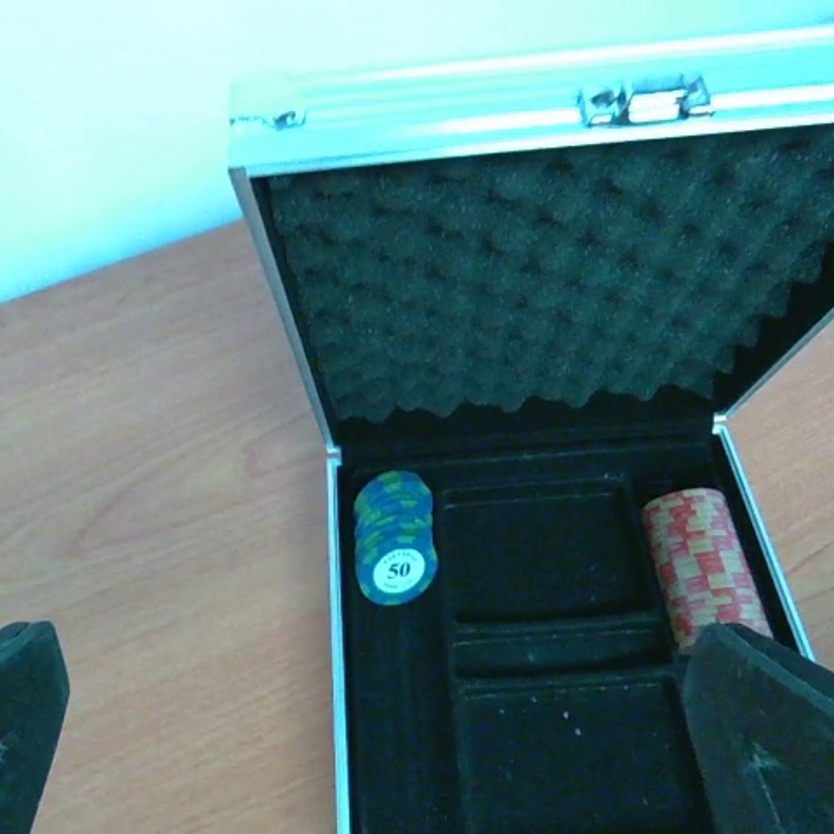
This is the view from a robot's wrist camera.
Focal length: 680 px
Which direction and how far sideways to align the fingertips with the case at (541, 261)? I need it in mm. No need to be exact.
=> 57 mm to the right
How should the TCP move vertically in its camera image, up or down, to point straight at the case at (541, 261)?
=> up
